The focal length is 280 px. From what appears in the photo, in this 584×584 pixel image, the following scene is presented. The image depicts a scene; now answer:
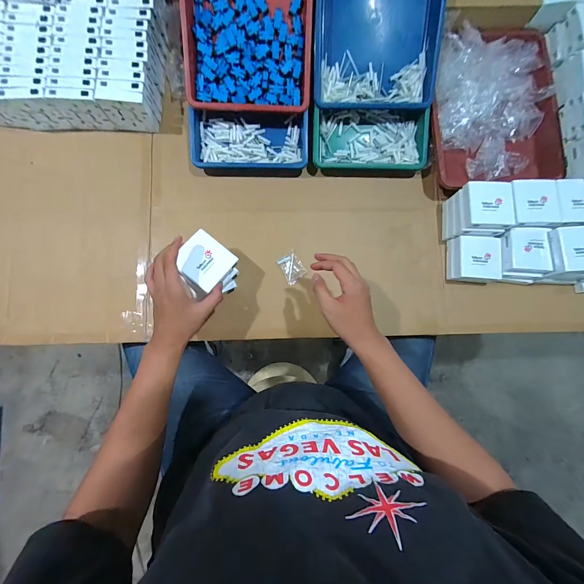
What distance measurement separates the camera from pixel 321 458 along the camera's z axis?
300 mm

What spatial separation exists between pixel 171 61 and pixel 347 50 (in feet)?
1.276

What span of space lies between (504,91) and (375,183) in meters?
0.330

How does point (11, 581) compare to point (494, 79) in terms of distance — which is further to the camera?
point (494, 79)

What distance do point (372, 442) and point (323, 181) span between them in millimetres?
516

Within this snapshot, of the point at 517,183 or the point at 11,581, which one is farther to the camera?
the point at 517,183

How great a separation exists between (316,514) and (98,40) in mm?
841

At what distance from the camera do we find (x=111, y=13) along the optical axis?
55.6 cm

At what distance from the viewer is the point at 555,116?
60.1 cm

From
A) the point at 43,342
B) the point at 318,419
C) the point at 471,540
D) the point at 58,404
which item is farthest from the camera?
the point at 58,404

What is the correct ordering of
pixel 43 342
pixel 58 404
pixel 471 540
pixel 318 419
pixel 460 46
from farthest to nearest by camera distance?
1. pixel 58 404
2. pixel 460 46
3. pixel 43 342
4. pixel 318 419
5. pixel 471 540

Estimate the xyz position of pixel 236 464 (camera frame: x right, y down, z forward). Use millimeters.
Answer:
(-60, 186, 304)

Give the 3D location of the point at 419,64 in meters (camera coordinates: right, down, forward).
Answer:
(0.256, -0.458, 0.569)

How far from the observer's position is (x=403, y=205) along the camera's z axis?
2.109ft

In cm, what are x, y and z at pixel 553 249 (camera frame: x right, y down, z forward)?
(50.4, -8.2, 54.5)

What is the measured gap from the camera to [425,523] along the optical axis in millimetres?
227

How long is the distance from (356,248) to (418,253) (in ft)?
0.450

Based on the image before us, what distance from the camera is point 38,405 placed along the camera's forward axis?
121.9cm

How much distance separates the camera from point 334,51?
1.847 ft

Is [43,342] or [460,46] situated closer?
[43,342]

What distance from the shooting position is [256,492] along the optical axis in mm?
254

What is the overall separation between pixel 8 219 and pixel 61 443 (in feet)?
3.614

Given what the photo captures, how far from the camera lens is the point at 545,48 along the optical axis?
0.600 meters
